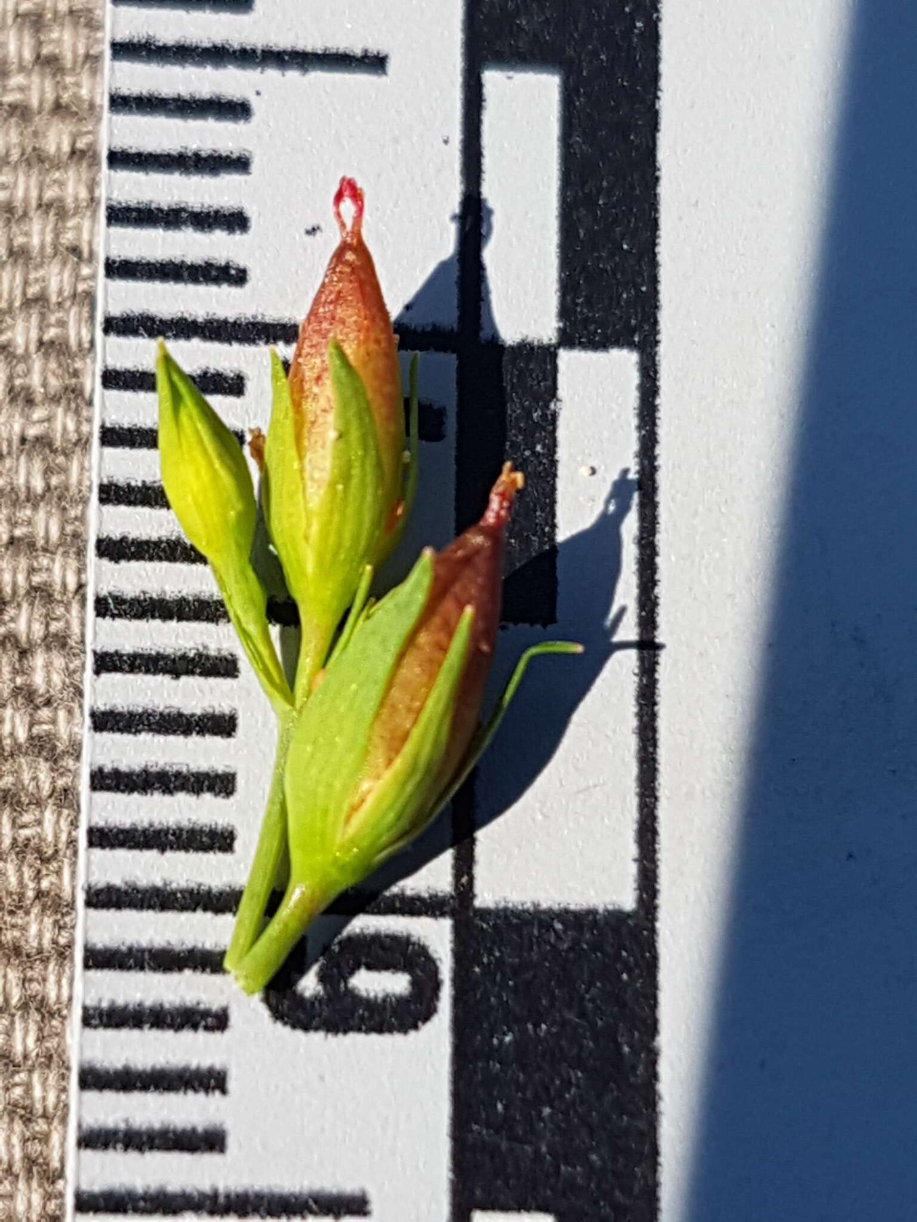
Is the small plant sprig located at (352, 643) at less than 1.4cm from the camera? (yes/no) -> no
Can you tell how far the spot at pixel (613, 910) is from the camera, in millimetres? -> 35mm
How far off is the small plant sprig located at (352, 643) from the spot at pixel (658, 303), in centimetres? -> 1cm
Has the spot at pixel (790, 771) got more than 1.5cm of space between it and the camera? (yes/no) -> yes
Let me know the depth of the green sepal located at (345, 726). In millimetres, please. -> 32mm
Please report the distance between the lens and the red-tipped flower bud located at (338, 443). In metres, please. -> 0.03m
